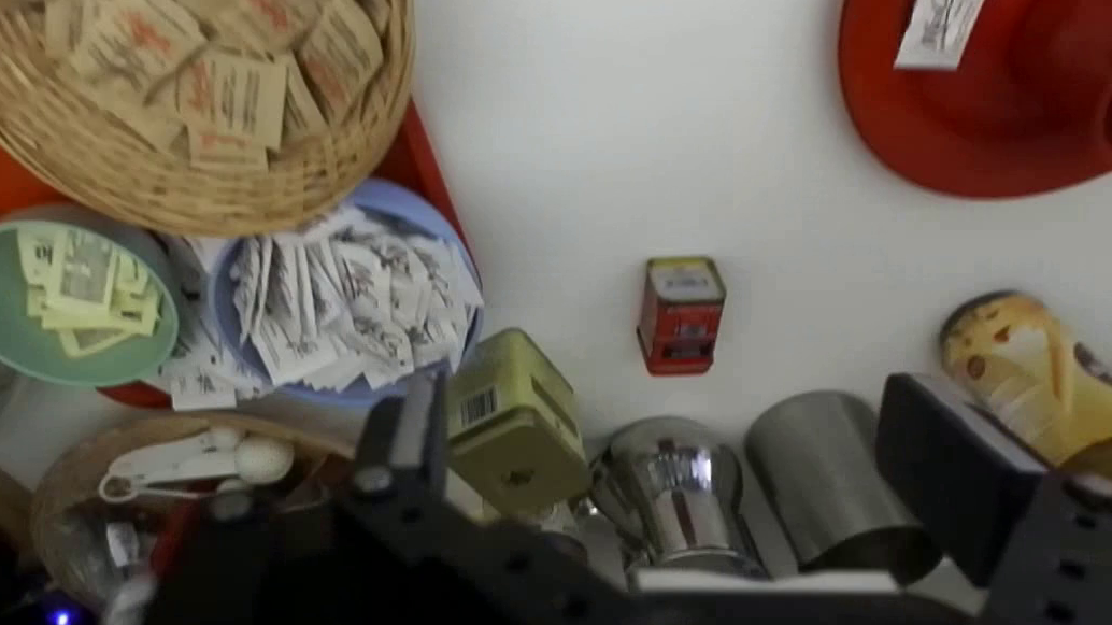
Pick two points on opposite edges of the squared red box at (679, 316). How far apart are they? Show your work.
Actual size ≈ 8.1 cm
Edge pixels: (672, 376), (688, 256)
Size in pixels = √((688 - 672)² + (376 - 256)²) = 121 px
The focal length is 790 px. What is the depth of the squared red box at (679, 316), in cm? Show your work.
Depth = focal length · actual size / size in pixels = 790 · 8.1 / 121 = 52.9 cm
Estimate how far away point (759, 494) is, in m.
0.633
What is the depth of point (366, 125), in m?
0.414
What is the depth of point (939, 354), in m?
0.588
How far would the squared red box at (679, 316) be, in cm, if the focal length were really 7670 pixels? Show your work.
Depth = focal length · actual size / size in pixels = 7670 · 8.1 / 121 = 513.4 cm
